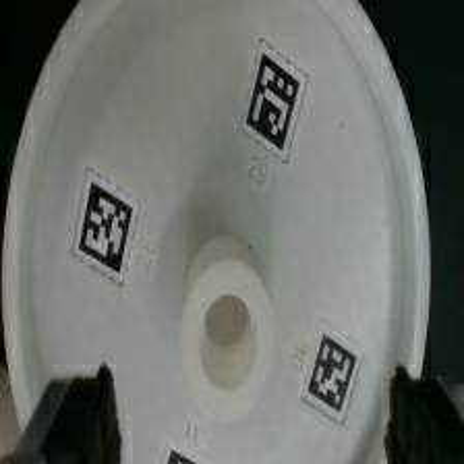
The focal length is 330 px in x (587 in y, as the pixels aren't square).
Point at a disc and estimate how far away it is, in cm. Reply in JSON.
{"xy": [220, 206], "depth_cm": 16.0}
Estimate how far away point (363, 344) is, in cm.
17.7
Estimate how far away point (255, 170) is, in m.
0.160
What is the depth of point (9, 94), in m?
0.150
